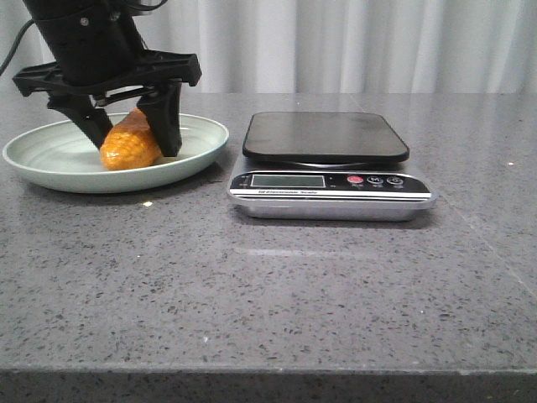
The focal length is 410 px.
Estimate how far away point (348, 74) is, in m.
0.748
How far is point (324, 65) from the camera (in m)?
0.814
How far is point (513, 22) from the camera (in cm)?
71.0
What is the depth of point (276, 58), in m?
0.739
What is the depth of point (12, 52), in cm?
77.3
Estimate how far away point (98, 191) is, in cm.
31.0
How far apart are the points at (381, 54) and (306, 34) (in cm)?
14.9
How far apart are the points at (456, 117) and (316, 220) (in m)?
0.683
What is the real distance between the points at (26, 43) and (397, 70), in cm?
73.1
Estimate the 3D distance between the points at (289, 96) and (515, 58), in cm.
40.7
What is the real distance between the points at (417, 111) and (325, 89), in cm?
18.0
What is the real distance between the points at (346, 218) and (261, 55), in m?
0.554
